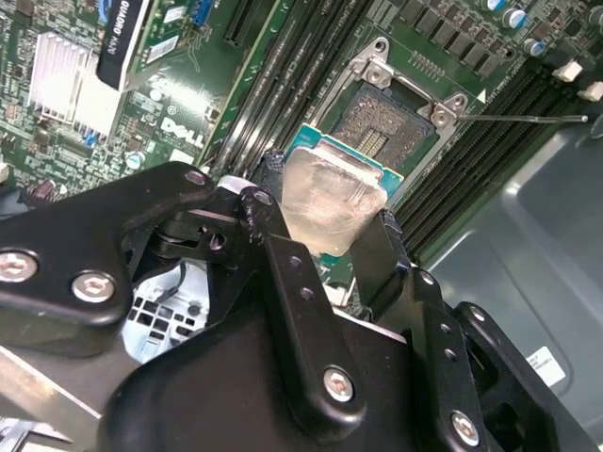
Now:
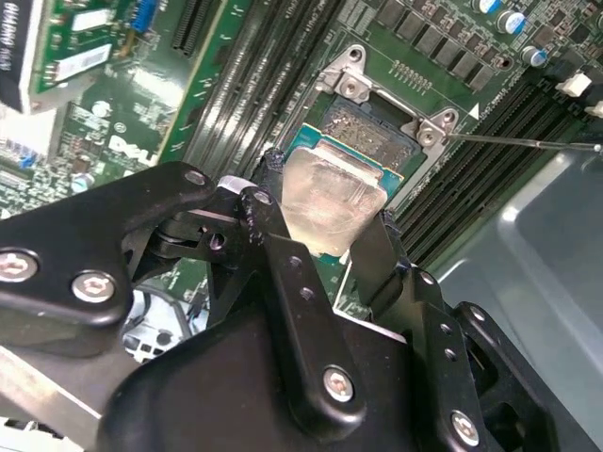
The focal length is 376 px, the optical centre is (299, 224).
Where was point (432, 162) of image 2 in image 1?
[444, 141]
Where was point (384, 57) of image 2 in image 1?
[405, 49]
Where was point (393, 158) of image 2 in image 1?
[410, 138]
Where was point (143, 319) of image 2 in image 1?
[177, 291]
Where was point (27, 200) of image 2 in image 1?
[84, 176]
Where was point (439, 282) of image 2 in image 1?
[449, 252]
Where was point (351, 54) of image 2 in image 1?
[377, 45]
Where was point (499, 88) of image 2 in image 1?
[503, 76]
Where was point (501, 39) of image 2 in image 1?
[505, 32]
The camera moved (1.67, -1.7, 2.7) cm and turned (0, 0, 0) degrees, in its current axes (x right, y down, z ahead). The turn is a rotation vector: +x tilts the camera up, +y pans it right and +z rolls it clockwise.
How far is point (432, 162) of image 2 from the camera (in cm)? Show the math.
Same point in image 1: (444, 141)
Lens distortion: small
Without the rotation = (444, 141) rotated by (0, 0, 0) degrees = (444, 141)
Disparity in y = 141 - 162 = -21 px
Pixels from centre = 141 - 224 = -83 px
Depth = (focal length · move down - pixels from centre · move ahead) / disparity = (376 · (-1.7) - (-83) · 2.7) / (-21) = (-639.2 - (-224.1)) / (-21) = -415.1 / (-21) = 19.8 cm
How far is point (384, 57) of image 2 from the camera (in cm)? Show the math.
Same point in image 1: (405, 49)
Lens distortion: small
Without the rotation = (405, 49) rotated by (0, 0, 0) degrees = (405, 49)
Disparity in x = 405 - 384 = 21 px
Pixels from centre = 405 - 299 = 106 px
Depth = (focal length · move right - pixels from centre · move ahead) / disparity = (376 · 1.67 - 106 · 2.7) / 21 = (627.92 - 286.2) / 21 = 341.72 / 21 = 16.3 cm
